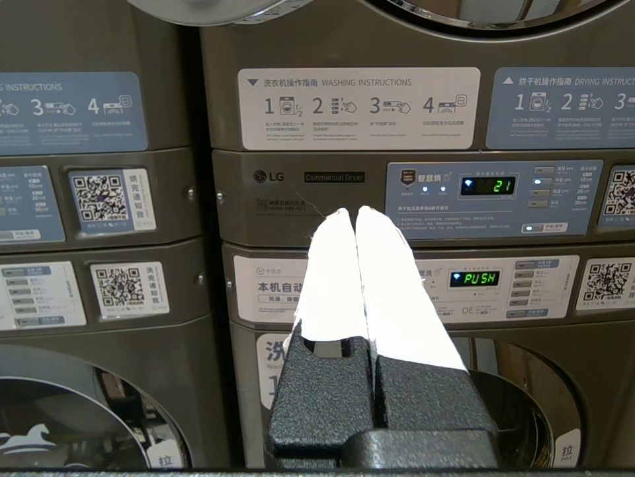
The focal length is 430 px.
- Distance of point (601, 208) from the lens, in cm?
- 57.1 cm
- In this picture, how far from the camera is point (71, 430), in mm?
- 712 mm
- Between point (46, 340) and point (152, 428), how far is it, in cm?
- 22.6 cm
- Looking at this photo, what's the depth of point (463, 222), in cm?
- 55.8 cm
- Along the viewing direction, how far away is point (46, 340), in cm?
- 62.3 cm
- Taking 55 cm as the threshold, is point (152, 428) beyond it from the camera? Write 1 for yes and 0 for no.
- 1
